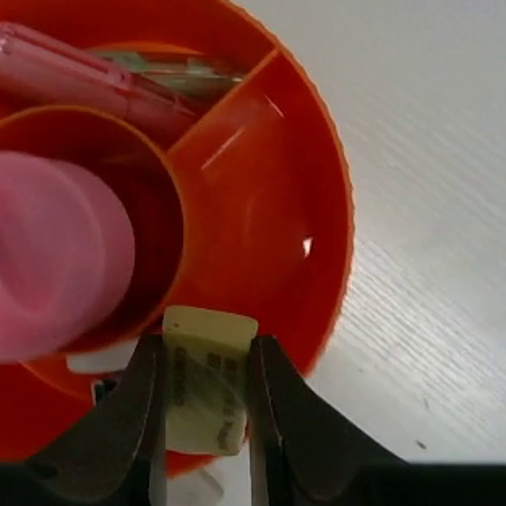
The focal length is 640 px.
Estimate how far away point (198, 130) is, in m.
0.178
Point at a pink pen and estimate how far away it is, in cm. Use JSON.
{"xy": [75, 78], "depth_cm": 19.6}
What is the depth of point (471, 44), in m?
0.262
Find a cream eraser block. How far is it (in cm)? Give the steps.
Position in the image: (208, 378)
Opposite edges: (195, 453), (211, 311)
Size in pixels = √((211 − 195)² + (453 − 311)²) = 143 px
Physical size ≈ 3.2 cm
Distance from the camera = focal length × physical size / size in pixels = 640 × 3.2 / 143 = 14.3 cm
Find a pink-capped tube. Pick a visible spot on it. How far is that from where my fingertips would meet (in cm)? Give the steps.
Where the fingertips would meet: at (212, 349), depth ≈ 14.9 cm
Pink-capped tube: at (15, 253), depth ≈ 12.3 cm
Ahead = object depth − fingertip depth = 12.3 − 14.9 = -2.6 cm
Right of the fingertips ≈ -3.7 cm
Down from the fingertips ≈ -2.2 cm
Total distance = √(ahead² + right² + down²) = √((-2.6)² + (-3.7)² + (-2.2)²) = 5.0 cm
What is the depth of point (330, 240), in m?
0.196
